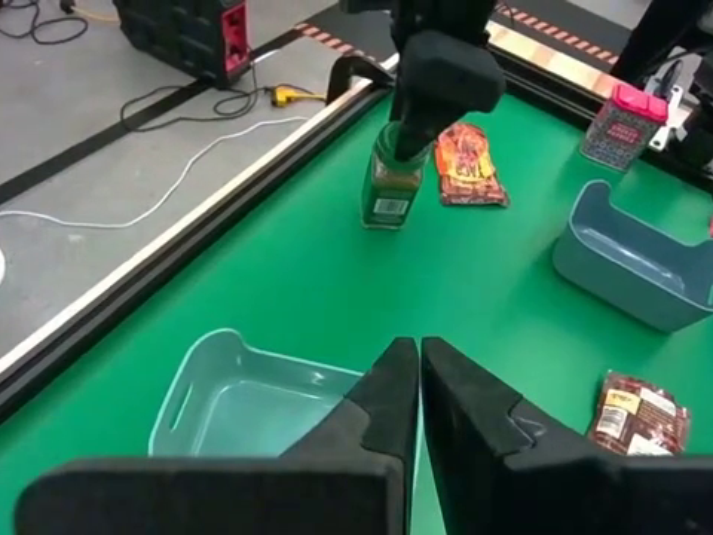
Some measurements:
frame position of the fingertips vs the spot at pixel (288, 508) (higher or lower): Higher.
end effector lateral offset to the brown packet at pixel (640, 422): Right by 20.0 centimeters.
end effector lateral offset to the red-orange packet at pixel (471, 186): Right by 9.3 centimeters.
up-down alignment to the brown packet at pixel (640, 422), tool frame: Down by 18.7 centimeters.
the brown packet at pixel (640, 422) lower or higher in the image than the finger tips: Lower.
